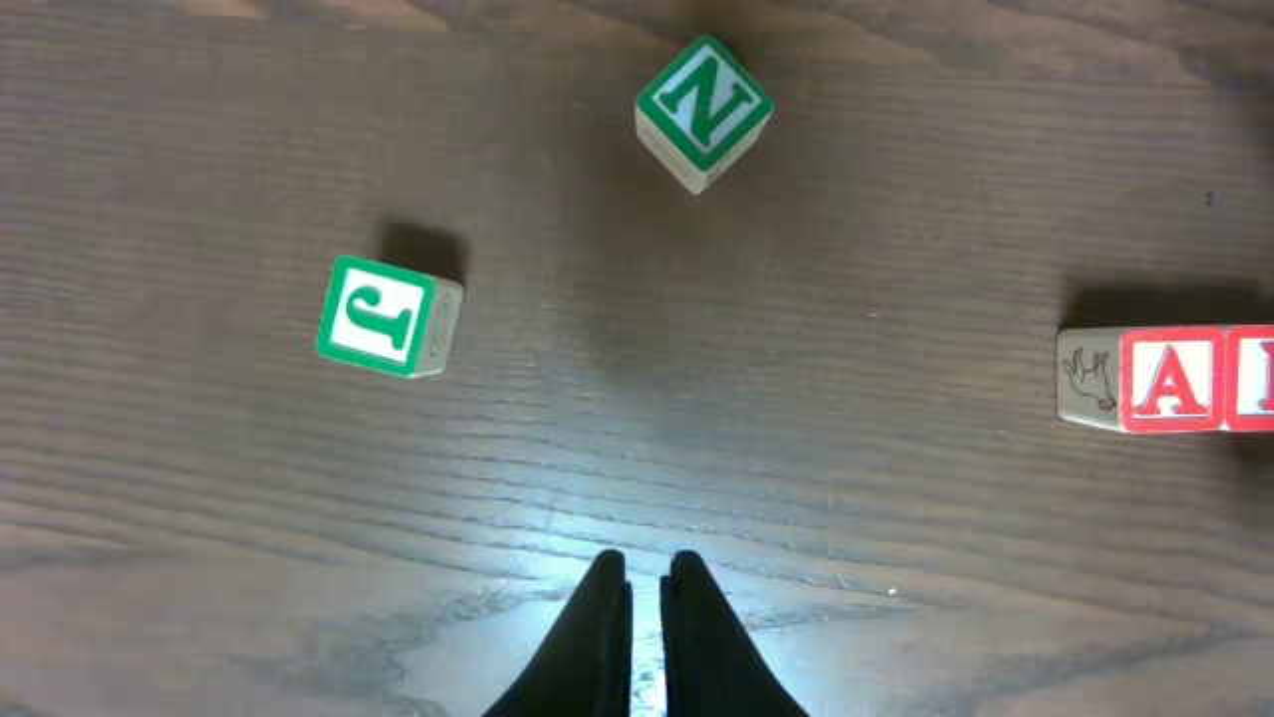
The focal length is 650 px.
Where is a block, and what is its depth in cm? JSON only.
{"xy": [705, 108], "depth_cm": 18.2}
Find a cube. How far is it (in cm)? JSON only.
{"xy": [1245, 369], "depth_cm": 18.3}
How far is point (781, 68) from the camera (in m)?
0.21
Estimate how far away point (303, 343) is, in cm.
21.6
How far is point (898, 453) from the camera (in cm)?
21.6
